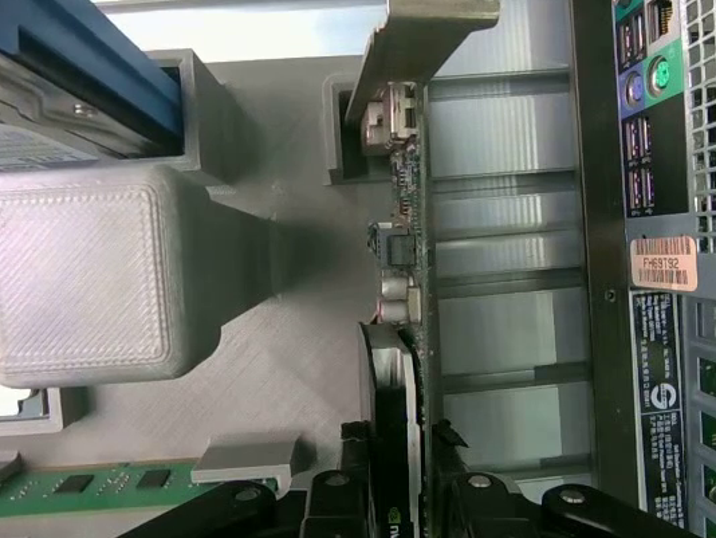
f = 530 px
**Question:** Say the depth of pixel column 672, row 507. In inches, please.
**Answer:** I'd say 7.9 inches.

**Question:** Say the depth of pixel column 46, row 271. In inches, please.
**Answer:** I'd say 2.7 inches.

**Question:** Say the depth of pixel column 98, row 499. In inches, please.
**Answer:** I'd say 7.6 inches.

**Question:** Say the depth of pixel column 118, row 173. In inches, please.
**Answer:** I'd say 2.7 inches.

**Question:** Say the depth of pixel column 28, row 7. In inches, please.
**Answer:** I'd say 3.5 inches.

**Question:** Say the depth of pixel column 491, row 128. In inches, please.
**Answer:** I'd say 8.4 inches.

